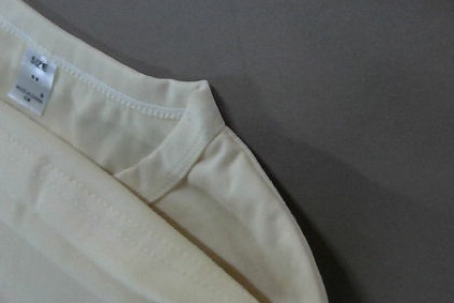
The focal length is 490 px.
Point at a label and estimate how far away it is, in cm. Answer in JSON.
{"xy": [30, 91], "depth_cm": 25.0}
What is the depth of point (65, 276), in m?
0.24
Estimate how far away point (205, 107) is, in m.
0.21
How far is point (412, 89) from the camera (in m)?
0.19
